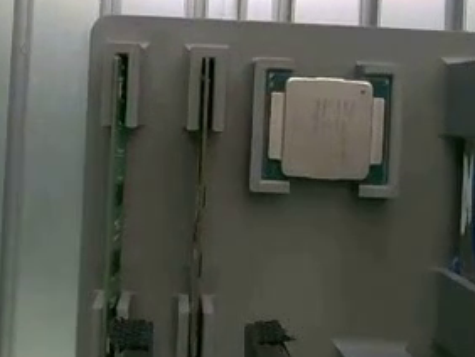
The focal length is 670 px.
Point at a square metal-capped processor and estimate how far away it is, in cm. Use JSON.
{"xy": [327, 110], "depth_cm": 28.4}
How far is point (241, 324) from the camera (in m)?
0.29
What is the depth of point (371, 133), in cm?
28.5
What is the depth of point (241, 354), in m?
0.29
